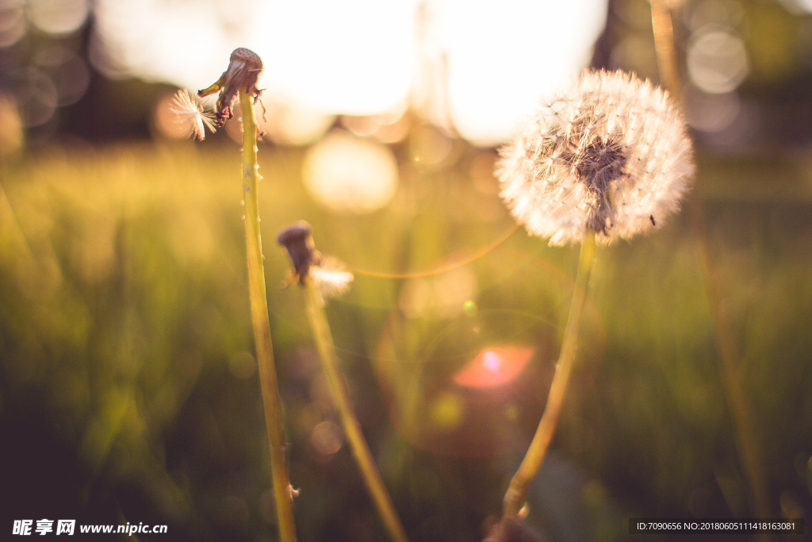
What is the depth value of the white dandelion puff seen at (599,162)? 12.5 cm, roughly.
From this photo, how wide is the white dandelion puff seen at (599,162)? Close to 4.7 cm.
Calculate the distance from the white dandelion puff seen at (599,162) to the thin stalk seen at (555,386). Looks like 5.7 cm.
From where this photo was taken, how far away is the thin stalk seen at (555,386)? Maybe 10.2 cm.
